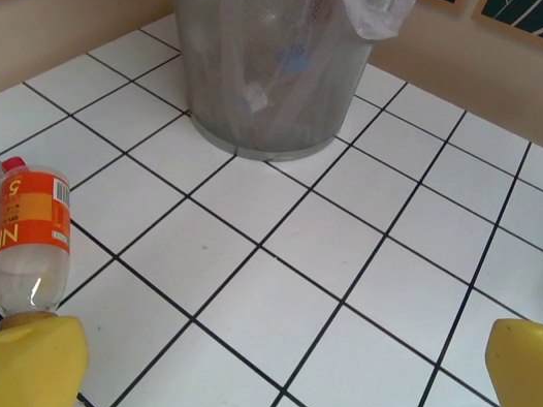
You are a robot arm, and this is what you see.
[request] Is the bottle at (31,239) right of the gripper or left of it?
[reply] Left.
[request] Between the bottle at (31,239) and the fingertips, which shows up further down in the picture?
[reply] The fingertips.
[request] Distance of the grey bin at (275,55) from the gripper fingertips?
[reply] 0.325 meters.
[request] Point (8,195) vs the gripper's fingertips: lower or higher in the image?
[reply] Higher.
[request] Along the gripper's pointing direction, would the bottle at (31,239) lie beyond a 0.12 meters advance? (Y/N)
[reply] Y.
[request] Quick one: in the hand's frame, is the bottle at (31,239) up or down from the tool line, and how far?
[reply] Down by 0.113 meters.
